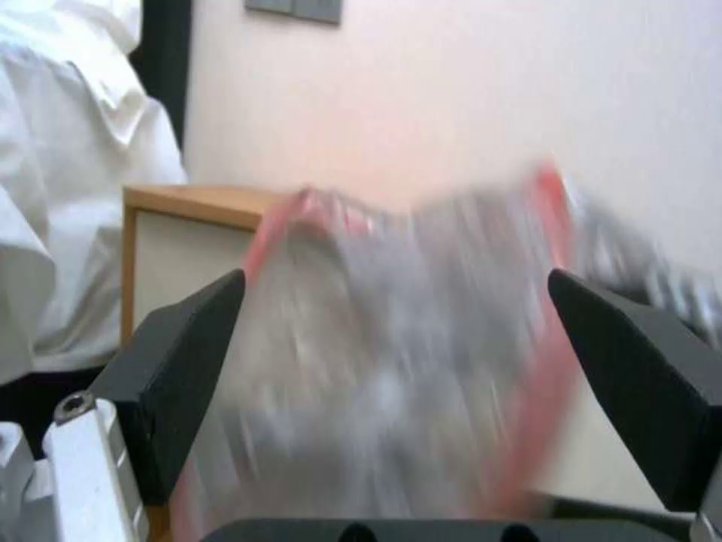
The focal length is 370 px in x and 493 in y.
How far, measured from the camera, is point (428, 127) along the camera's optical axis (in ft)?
2.212

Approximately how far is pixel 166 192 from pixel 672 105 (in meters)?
0.827

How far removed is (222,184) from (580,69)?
2.221 feet

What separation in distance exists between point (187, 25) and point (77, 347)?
46.1 cm

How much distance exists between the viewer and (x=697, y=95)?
2.120 ft

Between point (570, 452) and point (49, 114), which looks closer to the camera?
point (49, 114)

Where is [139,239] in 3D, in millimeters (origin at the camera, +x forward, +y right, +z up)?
(372, -225, 23)

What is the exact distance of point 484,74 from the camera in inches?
25.95

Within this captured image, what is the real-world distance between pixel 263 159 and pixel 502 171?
0.448 meters

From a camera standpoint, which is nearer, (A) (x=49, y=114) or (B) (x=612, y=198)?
(A) (x=49, y=114)

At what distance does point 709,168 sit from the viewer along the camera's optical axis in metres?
0.660

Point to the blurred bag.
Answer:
(392, 323)

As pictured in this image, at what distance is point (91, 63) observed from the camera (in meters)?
0.439

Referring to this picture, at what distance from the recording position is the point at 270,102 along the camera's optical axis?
0.676 metres

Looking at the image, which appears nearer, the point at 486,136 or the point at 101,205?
the point at 101,205

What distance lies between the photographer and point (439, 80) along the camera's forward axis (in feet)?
2.176

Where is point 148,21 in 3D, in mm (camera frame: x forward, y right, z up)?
(591, -344, 303)

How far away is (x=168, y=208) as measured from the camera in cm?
35.4
